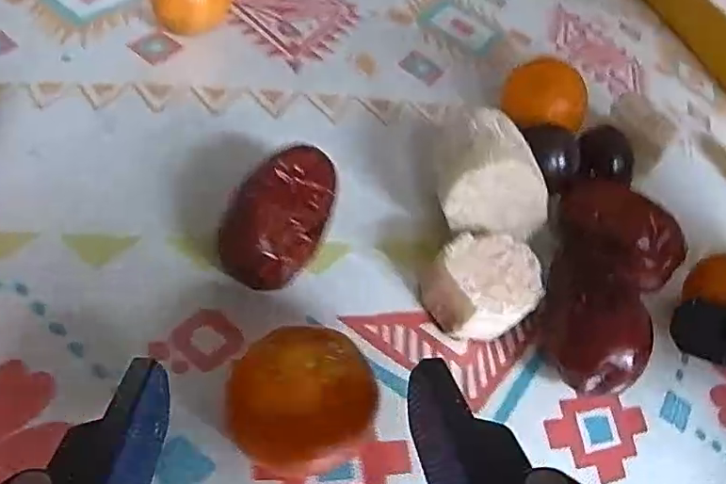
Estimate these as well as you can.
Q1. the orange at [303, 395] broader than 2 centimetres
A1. yes

